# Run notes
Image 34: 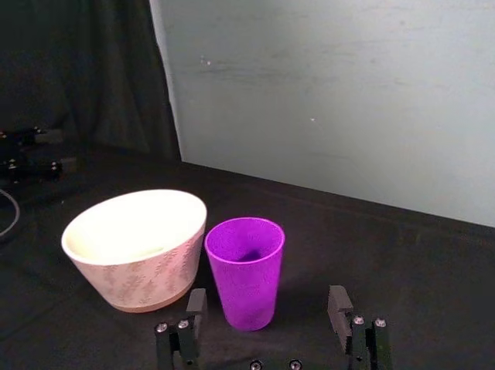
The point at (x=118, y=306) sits 0.275 metres from the camera.
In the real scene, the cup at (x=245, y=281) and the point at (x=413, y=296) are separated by 0.177 metres, point to point.
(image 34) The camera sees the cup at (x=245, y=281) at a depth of 0.227 metres.
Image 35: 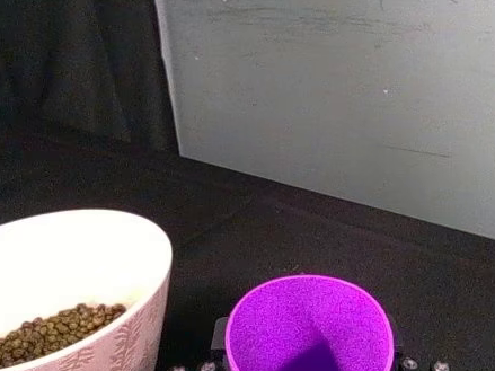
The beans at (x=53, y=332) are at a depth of 0.269 metres.
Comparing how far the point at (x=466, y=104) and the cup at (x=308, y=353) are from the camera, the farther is the point at (x=466, y=104).
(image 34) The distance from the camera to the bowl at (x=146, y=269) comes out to 0.242 metres.
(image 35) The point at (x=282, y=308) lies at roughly 0.164 metres from the camera.
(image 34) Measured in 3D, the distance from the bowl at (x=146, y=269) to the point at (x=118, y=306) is 0.065 metres.
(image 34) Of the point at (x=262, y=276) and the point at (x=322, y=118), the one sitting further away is the point at (x=322, y=118).
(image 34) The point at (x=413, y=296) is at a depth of 0.291 metres.
